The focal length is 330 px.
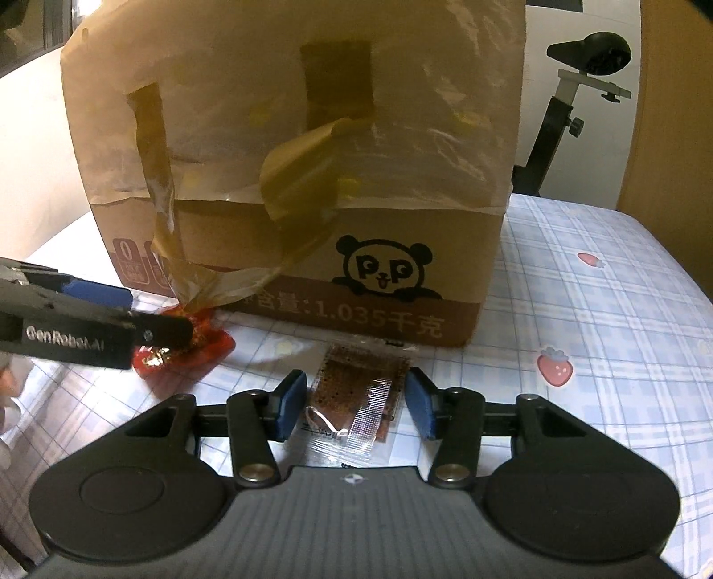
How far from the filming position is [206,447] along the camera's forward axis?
132mm

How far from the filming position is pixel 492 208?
0.429 ft

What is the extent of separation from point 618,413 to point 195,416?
0.205 m

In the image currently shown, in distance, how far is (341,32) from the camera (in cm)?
9.7

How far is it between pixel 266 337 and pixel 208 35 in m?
0.174

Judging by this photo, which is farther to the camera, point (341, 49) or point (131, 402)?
point (131, 402)

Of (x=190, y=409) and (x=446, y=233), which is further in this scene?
(x=446, y=233)

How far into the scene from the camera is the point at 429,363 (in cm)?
18.0

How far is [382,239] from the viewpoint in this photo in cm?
15.4

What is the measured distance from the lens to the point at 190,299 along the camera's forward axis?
6.64 inches

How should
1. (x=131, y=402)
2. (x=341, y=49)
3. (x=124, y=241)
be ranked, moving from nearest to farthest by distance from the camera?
(x=341, y=49)
(x=131, y=402)
(x=124, y=241)

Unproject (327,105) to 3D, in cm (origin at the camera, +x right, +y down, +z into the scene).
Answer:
(-1.2, -7.7, 11.8)

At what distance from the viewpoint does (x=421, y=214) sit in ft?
0.460

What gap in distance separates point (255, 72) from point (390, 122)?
6.3 centimetres

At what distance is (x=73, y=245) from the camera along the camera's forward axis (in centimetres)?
33.3

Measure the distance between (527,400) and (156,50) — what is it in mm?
219

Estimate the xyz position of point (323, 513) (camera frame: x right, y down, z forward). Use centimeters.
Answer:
(-0.5, 3.6, 4.6)

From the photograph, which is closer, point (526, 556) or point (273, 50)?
point (526, 556)

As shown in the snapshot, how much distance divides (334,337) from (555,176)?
1.195 m

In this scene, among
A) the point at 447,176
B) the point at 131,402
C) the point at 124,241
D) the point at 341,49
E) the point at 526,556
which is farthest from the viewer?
the point at 124,241

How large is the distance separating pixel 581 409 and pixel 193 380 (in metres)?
0.223

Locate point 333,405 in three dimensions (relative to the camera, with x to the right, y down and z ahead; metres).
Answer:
(-0.011, 0.054, 0.159)

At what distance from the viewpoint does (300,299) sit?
0.192m
